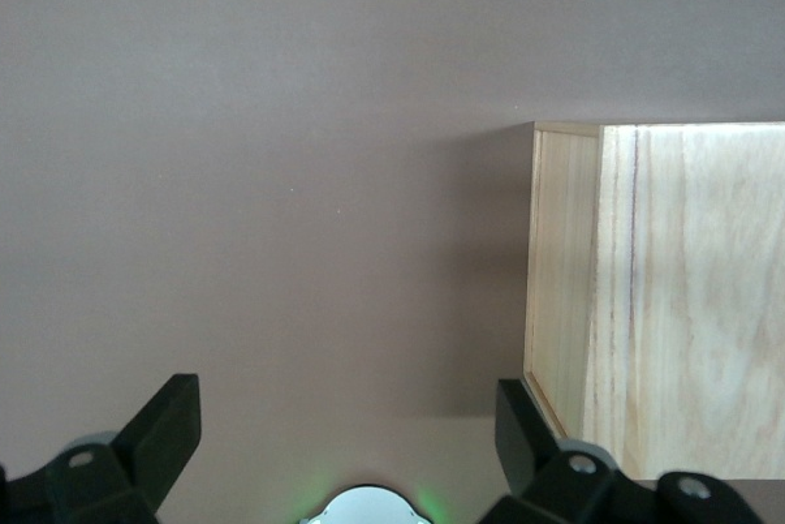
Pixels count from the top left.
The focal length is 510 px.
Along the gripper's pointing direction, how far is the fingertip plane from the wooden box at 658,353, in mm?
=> 292 mm
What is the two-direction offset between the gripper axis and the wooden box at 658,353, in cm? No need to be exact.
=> right: 27 cm and down: 9 cm
